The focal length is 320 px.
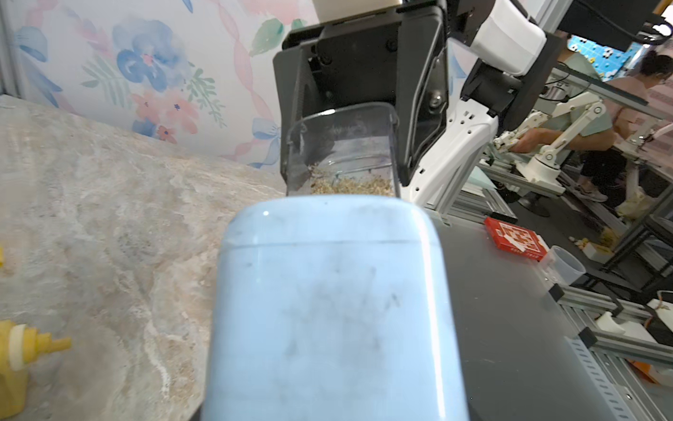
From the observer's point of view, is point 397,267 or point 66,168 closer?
point 397,267

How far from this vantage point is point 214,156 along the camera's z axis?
716mm

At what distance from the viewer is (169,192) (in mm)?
583

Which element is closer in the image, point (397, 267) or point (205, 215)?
point (397, 267)

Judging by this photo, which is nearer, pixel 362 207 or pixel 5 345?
pixel 362 207

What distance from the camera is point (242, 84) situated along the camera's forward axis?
0.685 metres

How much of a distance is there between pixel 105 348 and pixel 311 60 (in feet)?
1.229

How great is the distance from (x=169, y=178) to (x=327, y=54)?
0.530 metres

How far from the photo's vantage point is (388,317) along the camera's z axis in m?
0.068

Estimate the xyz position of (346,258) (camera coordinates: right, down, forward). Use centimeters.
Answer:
(0.2, 1.0, 7.3)

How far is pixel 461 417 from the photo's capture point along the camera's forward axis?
0.213 ft

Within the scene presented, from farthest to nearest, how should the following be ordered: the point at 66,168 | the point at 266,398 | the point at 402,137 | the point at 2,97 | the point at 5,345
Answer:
the point at 2,97
the point at 66,168
the point at 5,345
the point at 402,137
the point at 266,398

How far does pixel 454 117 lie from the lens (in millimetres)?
483

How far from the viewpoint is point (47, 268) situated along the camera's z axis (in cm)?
40.8

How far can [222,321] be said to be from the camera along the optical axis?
0.070m

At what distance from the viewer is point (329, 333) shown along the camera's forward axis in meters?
0.067

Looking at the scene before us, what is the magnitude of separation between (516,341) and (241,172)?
0.623 meters

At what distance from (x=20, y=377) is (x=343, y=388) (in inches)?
14.64

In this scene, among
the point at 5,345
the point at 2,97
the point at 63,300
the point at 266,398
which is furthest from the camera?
the point at 2,97

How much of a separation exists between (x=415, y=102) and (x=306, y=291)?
0.117m

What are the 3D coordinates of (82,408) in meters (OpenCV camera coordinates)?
(-0.247, 0.180, 0.316)

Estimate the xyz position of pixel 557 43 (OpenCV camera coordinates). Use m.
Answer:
(0.297, -0.211, 0.426)

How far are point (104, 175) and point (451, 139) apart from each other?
1.922ft
